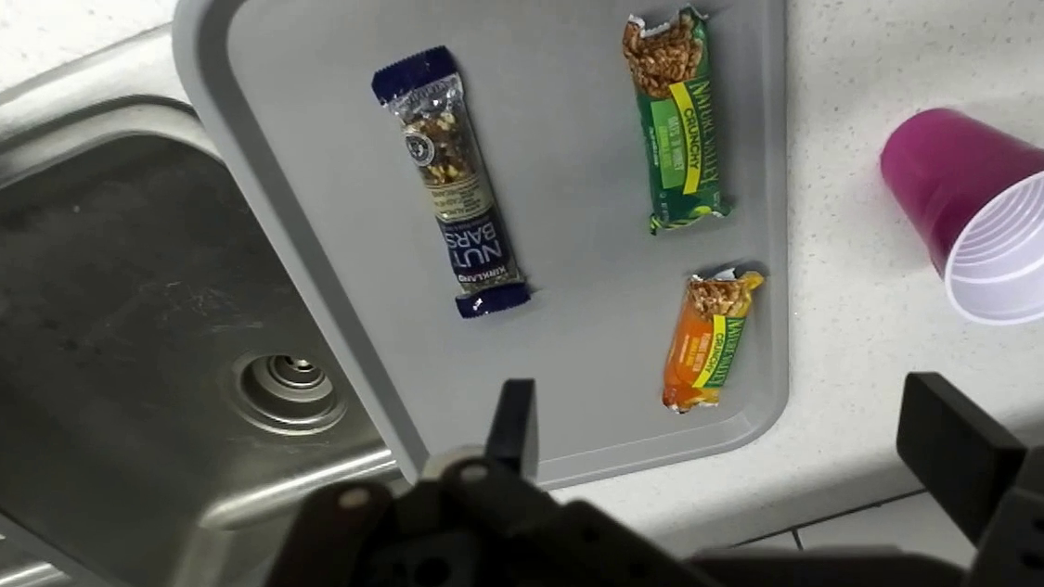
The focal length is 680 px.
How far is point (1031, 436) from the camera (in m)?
0.605
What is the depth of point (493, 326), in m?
0.468
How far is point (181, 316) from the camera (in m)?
0.600
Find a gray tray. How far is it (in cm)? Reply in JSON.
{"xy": [282, 58], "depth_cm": 34.9}
